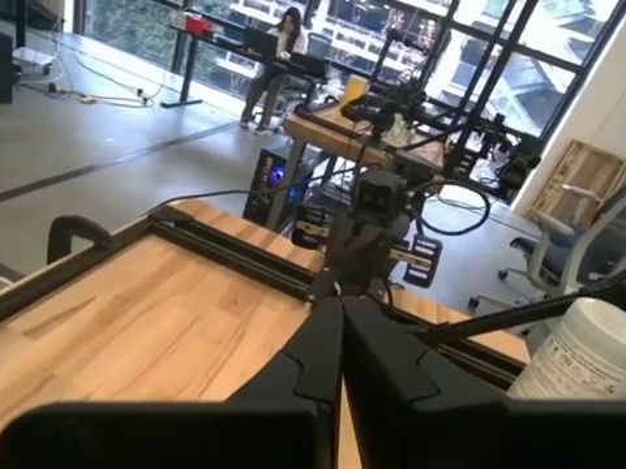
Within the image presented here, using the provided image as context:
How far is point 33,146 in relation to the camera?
2792 mm

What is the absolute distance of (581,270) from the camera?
2.198m

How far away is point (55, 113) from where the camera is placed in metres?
3.407

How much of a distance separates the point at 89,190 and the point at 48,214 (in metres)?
0.368

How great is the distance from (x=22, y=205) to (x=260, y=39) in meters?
2.932

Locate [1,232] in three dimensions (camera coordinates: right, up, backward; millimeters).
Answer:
(-1475, 10, -1956)

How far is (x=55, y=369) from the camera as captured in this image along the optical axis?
449mm

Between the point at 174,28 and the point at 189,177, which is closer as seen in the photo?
the point at 189,177

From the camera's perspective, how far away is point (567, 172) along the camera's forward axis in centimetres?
444.5

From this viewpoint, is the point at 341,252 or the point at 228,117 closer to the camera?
the point at 341,252

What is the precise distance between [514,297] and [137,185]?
2733mm

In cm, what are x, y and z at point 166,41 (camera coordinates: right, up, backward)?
(-165.2, 217.9, -471.3)

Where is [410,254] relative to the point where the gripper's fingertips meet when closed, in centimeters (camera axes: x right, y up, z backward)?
(10.3, -0.3, -37.9)

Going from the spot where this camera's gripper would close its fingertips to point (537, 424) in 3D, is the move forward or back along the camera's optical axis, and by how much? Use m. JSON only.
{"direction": "back", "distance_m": 0.075}

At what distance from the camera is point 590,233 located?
82.75 inches

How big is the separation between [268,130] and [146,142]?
5.355 feet

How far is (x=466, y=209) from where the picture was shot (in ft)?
13.878

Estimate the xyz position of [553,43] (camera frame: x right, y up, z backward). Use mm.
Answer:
(2338, 1859, -4130)

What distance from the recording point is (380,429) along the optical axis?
7.3 cm

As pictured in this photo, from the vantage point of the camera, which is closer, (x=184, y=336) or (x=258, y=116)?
(x=184, y=336)

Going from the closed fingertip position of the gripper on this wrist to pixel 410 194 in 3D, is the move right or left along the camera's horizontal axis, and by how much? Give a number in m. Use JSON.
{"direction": "right", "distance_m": 0.113}

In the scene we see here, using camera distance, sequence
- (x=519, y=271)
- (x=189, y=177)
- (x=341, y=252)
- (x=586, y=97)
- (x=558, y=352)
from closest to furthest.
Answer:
(x=341, y=252) < (x=558, y=352) < (x=189, y=177) < (x=519, y=271) < (x=586, y=97)

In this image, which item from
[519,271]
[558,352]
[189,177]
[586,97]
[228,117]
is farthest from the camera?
[228,117]

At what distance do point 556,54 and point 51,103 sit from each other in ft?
15.429

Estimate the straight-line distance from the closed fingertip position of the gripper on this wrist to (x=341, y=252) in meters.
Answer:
0.345

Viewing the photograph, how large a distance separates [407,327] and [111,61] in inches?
212.44

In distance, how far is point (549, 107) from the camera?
4322mm
